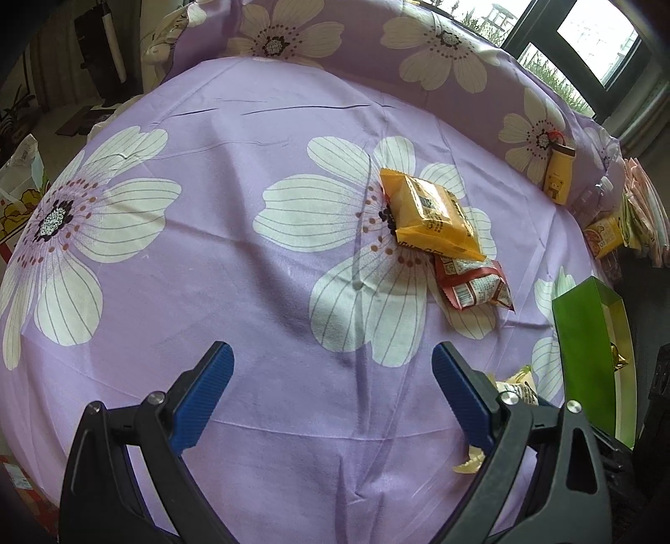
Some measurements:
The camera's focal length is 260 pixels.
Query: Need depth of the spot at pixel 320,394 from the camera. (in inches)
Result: It's roughly 5.4 in from the lens.
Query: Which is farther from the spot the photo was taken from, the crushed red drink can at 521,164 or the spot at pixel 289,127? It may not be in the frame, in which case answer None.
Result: None
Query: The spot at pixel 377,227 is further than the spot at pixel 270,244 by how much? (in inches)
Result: Close to 1.5 in.
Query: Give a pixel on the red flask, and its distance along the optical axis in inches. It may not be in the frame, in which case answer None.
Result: None
